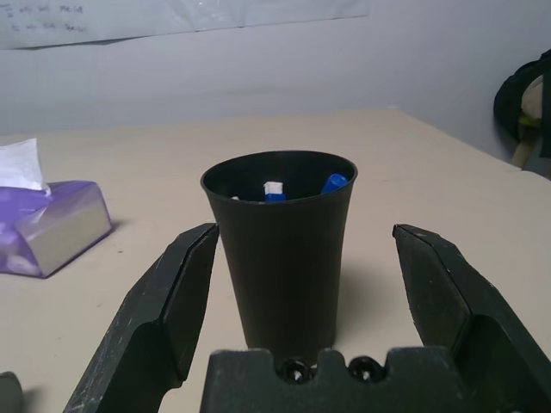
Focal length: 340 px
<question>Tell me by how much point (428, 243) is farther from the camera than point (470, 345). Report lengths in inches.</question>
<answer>0.9 in.</answer>
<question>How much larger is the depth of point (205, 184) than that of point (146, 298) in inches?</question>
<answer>4.0 in.</answer>
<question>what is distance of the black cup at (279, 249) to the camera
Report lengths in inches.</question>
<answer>6.3 in.</answer>
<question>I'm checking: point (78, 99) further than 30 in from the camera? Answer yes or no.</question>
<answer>Yes.</answer>
